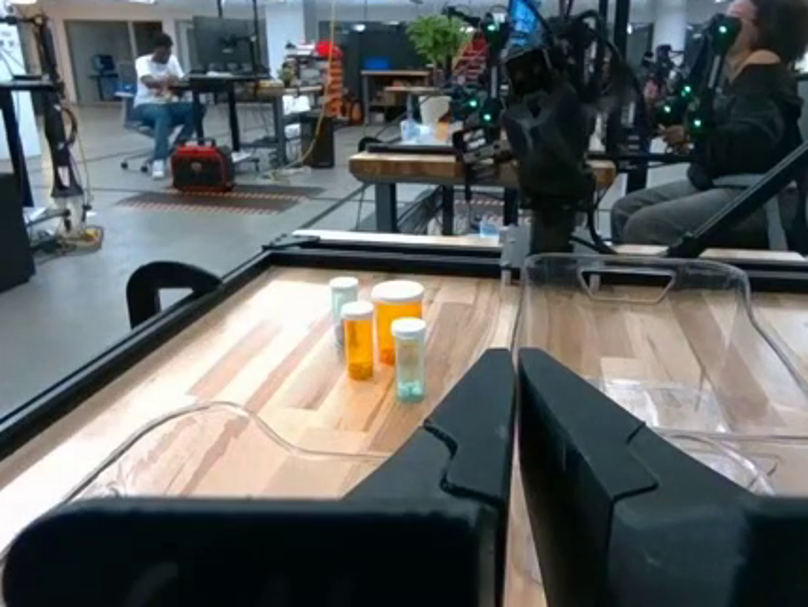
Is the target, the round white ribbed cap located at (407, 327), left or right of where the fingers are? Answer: It's left for the round white ribbed cap located at (407, 327).
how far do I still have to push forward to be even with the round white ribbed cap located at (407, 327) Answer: Around 13.0 inches to go.
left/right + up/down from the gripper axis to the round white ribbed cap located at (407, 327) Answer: To center the round white ribbed cap located at (407, 327) on the tool axis, the gripper moves 2.2 inches left and 5.7 inches down.
